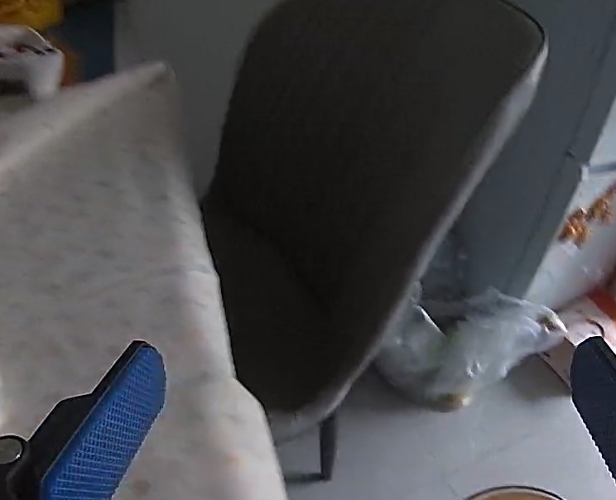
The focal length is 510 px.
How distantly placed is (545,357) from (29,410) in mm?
1239

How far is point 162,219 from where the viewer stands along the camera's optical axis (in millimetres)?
378

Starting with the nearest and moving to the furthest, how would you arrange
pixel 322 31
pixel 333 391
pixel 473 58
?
pixel 473 58 < pixel 333 391 < pixel 322 31

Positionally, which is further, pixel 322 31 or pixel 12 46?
pixel 322 31

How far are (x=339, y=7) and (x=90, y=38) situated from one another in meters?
0.362

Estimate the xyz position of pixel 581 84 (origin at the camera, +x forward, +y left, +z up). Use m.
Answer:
(0.796, -0.496, 0.298)

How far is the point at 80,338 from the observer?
0.938ft

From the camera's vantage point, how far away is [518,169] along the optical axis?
0.994 metres

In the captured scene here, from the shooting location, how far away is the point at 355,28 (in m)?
0.616

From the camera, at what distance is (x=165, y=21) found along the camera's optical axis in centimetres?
92.2

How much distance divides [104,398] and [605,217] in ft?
3.783

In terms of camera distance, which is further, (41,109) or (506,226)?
(506,226)

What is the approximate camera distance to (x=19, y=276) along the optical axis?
0.312 m

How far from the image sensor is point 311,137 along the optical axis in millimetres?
692

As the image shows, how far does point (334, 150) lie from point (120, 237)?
378 mm

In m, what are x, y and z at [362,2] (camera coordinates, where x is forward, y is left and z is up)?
(0.611, -0.066, 0.324)

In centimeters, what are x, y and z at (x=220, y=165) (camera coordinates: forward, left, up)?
(80.9, 14.2, 13.4)

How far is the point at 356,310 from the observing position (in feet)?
1.741

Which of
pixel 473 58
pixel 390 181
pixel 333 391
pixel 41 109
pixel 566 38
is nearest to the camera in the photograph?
pixel 41 109

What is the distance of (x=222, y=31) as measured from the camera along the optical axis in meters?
0.977

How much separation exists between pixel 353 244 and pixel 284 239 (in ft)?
0.640

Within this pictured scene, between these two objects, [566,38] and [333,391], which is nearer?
[333,391]

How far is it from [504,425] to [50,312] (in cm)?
104.5
